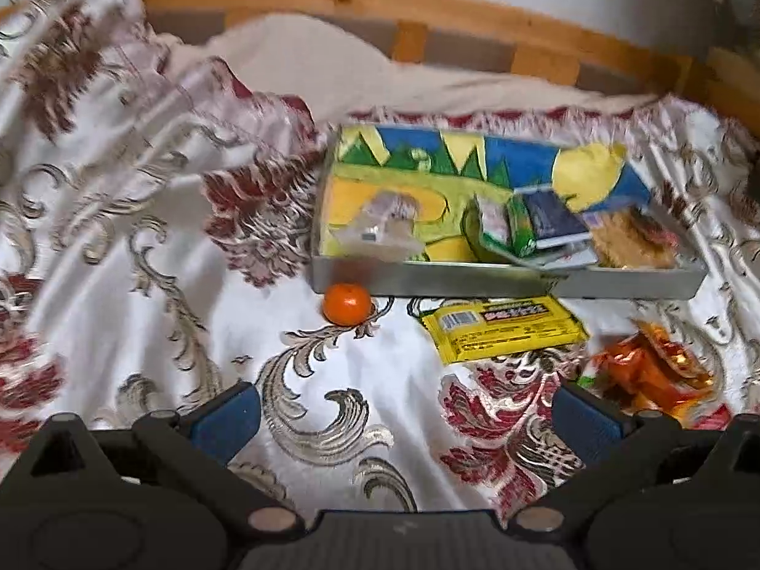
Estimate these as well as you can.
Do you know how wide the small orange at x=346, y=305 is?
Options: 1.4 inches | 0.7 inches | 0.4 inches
1.4 inches
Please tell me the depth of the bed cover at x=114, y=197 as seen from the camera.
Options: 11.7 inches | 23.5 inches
11.7 inches
